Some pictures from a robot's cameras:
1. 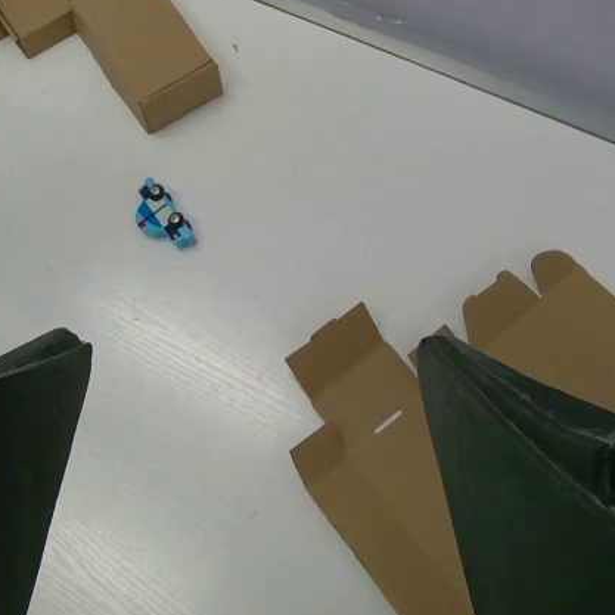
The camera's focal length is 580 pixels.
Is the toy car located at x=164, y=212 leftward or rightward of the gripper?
left
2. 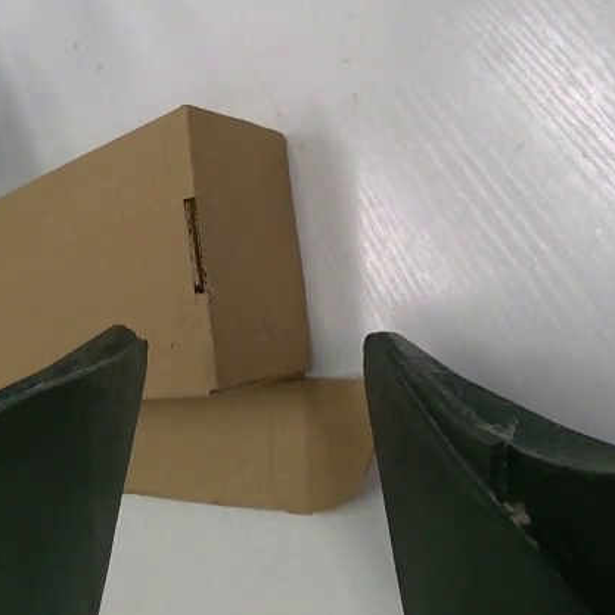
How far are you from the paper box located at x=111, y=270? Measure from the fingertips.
approximately 0.079 m
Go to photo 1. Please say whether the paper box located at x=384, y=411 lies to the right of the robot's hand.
yes
